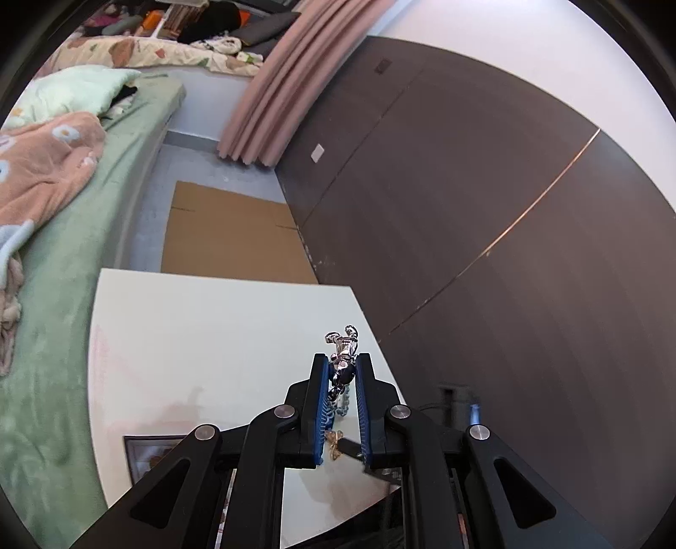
depth at the surface at <150, 398> - 19.8 cm
farther item, the surface at <280, 310> vs the surface at <491, 143> - The surface at <491, 143>
closer one (the surface at <260, 127>, the surface at <255, 165>) - The surface at <260, 127>
the surface at <162, 275> range from camera - 28.8 cm
depth at the surface at <480, 240> - 63.3 cm
range the surface at <280, 310> to the surface at <255, 165> - 156.0 cm
